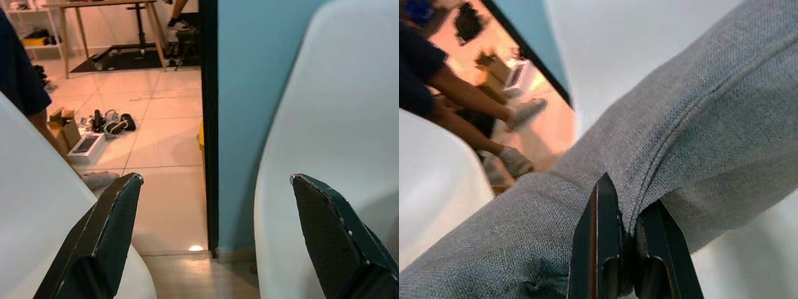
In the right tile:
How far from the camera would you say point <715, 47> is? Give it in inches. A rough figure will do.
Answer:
Close to 3 in.
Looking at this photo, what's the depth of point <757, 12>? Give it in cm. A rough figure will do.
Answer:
Roughly 8 cm from the viewpoint.
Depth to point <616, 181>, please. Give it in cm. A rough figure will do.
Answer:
Looks like 8 cm.
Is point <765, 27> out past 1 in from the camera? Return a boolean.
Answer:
true
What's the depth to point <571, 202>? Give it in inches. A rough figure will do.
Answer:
Approximately 4 in.
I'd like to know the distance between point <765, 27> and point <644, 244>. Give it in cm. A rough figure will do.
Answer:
Straight line: 7 cm.
